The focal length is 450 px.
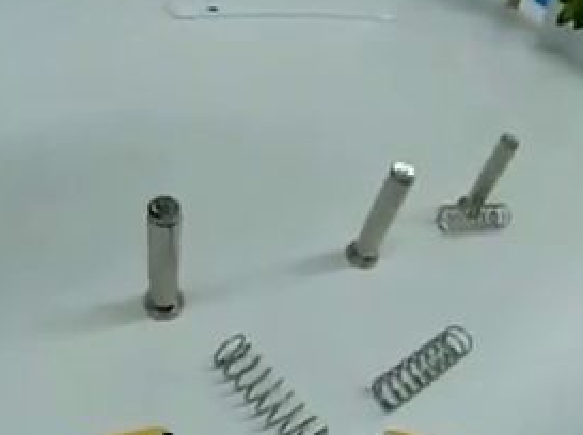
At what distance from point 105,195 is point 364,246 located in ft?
0.441

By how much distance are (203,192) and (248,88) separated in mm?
120

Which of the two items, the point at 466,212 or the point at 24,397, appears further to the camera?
the point at 466,212

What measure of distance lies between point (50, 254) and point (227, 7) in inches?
13.83

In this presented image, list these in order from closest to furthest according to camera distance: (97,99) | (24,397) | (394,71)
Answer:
1. (24,397)
2. (97,99)
3. (394,71)

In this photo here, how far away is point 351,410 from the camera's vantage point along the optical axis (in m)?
0.167

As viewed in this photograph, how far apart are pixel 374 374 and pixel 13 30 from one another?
1.360ft

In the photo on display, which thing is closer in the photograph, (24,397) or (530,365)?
(24,397)

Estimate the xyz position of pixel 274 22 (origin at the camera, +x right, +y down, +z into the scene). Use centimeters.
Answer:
(-1.7, -20.2, 43.5)

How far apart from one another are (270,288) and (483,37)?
56.7 cm

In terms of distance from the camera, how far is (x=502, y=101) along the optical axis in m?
0.422

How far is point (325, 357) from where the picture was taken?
0.183 metres

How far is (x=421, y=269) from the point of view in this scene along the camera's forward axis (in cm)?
23.0

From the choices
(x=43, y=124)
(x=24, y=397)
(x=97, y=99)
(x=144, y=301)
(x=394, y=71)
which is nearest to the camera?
(x=24, y=397)

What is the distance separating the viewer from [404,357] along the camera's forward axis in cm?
19.0

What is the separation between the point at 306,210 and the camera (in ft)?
0.800

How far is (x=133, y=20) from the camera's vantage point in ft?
1.260

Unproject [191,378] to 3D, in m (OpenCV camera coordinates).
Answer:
(-0.039, 0.062, 0.164)

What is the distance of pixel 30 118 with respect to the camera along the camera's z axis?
254 millimetres

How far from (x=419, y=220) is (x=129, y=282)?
0.540 ft

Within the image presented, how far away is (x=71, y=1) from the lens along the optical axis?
1.322 feet

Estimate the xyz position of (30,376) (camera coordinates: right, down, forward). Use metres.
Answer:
(-0.101, 0.061, 0.147)
